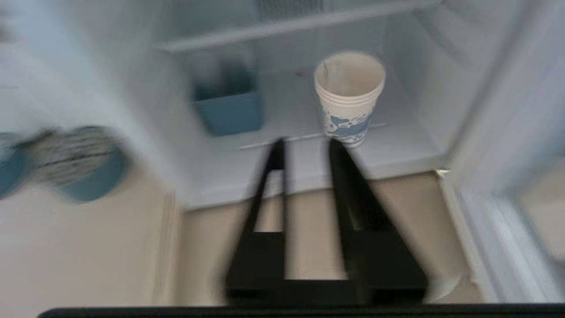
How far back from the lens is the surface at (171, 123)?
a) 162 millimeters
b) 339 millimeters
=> b
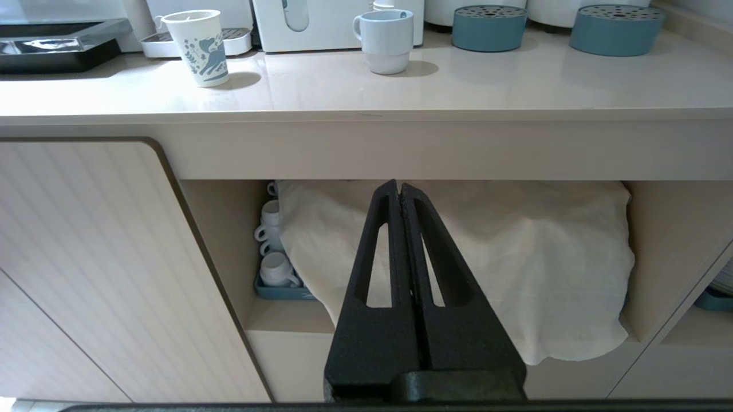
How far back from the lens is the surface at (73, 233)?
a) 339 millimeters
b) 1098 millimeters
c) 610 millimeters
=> c
